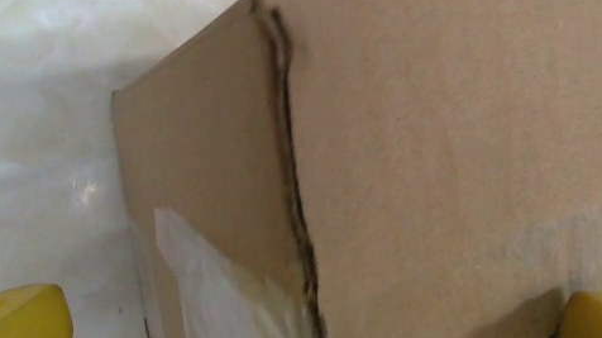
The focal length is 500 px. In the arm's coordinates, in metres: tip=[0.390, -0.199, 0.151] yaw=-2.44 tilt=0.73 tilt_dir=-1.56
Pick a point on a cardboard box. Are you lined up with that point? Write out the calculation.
Cardboard box: pixel (426, 150)
Going straight down, the gripper lands at: (317, 313)
Error right in the picture ~ 0.003 m
Error up in the picture ~ 0.029 m
Picture right, in the arm's axes = (cos(yaw), sin(yaw)) = (cos(-2.44), sin(-2.44)) = (-0.764, -0.645)
Picture up, in the arm's axes = (-sin(yaw), cos(yaw)) = (0.645, -0.764)
Move = error right * picture right + error up * picture up = 0.003 * (-0.764, -0.645) + 0.029 * (0.645, -0.764) = (0.016, -0.024) m
Goal = tip + move = (0.390, -0.199) + (0.016, -0.024) = (0.406, -0.223) m
Distance to move = sqrt(0.016**2 + (-0.024)**2) = 0.029 m
Lined up (within 0.02 m)? 0.029 >= 0.02, so no
